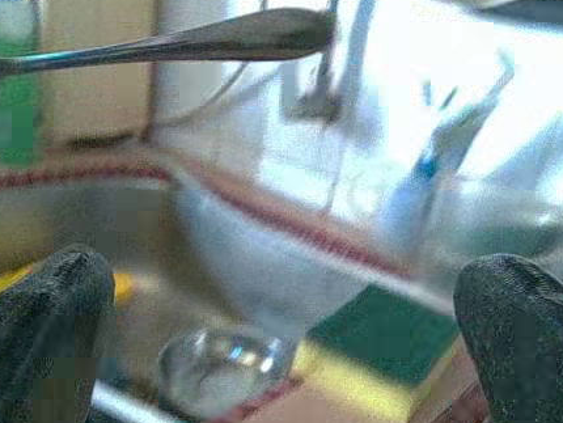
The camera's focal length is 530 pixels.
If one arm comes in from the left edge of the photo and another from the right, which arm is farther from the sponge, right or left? left
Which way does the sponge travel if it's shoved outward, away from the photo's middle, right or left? right
